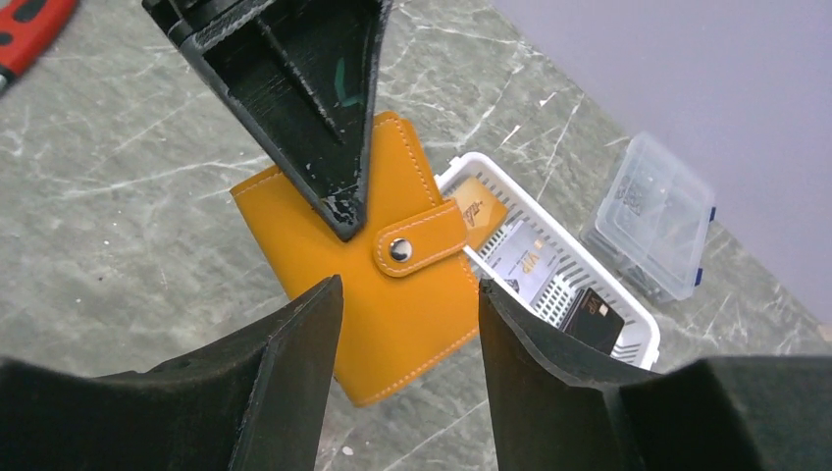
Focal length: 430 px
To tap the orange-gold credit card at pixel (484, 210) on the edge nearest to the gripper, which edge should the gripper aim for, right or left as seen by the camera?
left

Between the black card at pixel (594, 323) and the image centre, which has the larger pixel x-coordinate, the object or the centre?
the object

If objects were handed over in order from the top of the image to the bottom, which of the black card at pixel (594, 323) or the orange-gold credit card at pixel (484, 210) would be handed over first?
the orange-gold credit card

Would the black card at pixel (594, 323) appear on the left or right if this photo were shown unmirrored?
right

